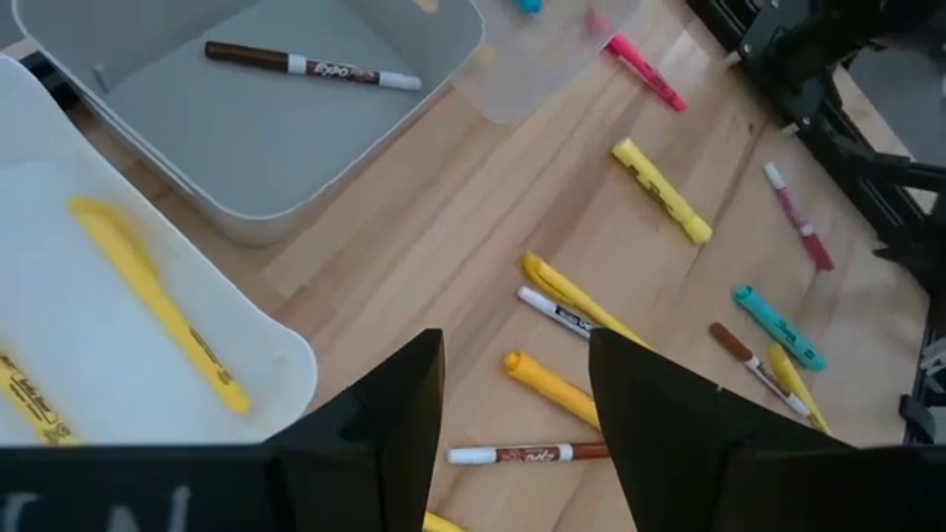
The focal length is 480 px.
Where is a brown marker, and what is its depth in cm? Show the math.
Position in the image: (271, 59)
Edge pixels: (204, 49), (420, 85)
Size in pixels = sqrt((420 - 204)^2 + (85 - 49)^2) = 219 px
True size ≈ 13.6 cm
Distance from the camera = focal length * true size / size in pixels = 480 * 13.6 / 219 = 29.8 cm
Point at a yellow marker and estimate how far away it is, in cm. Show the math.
Position in the image: (658, 186)
Edge pixels: (619, 143), (707, 241)
Size in pixels = sqrt((707 - 619)^2 + (241 - 143)^2) = 132 px
True size ≈ 12.2 cm
Distance from the camera = focal length * true size / size in pixels = 480 * 12.2 / 132 = 44.4 cm
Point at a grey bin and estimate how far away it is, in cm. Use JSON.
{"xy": [252, 133], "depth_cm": 29.2}
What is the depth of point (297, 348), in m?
0.214
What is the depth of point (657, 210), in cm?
43.2
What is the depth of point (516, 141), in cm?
38.2
